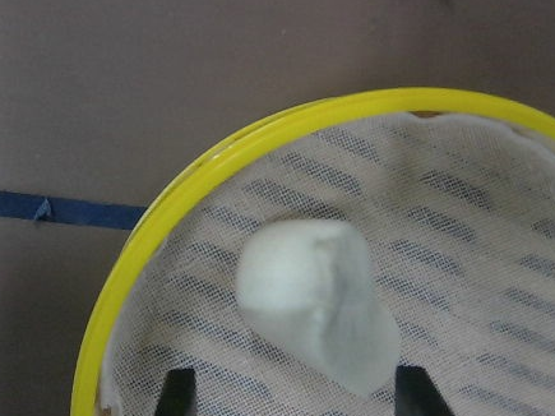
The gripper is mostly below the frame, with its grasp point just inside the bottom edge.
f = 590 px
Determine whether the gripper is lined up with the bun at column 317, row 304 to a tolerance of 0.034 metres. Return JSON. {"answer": true}
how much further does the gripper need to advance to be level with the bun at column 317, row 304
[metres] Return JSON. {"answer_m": 0.054}
